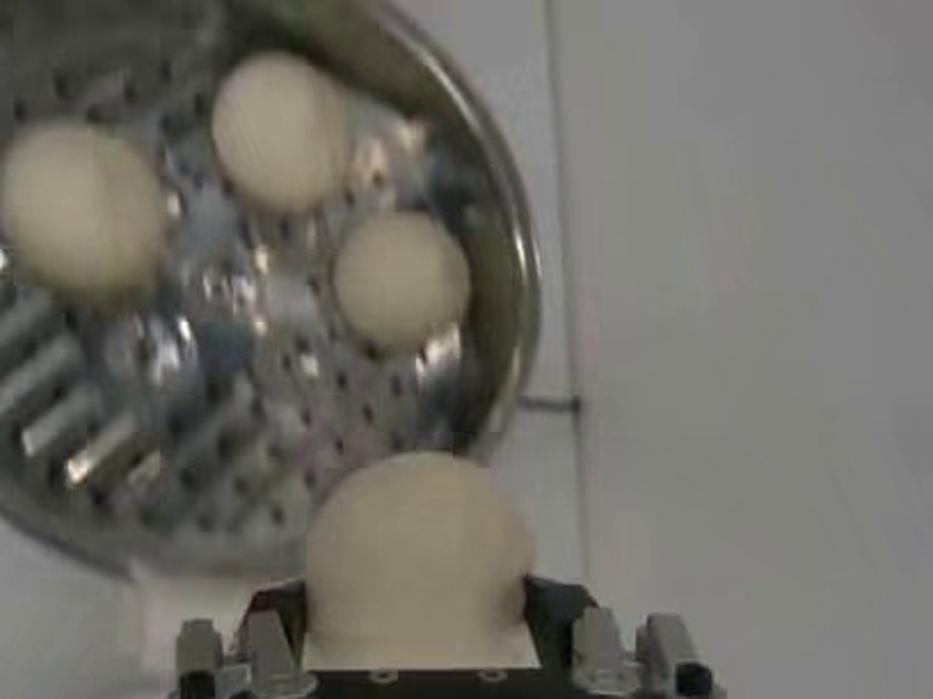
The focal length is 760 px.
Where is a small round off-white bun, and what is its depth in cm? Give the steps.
Location: (280, 110)
Edges: (283, 53), (283, 211)
Span in pixels = 211 − 53 = 158 px
Physical span ≈ 7.6 cm
Distance = focal length × physical span / span in pixels = 760 × 7.6 / 158 = 36.6 cm
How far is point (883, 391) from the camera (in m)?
0.409
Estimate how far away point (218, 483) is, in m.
0.370
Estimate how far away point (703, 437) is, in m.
0.515
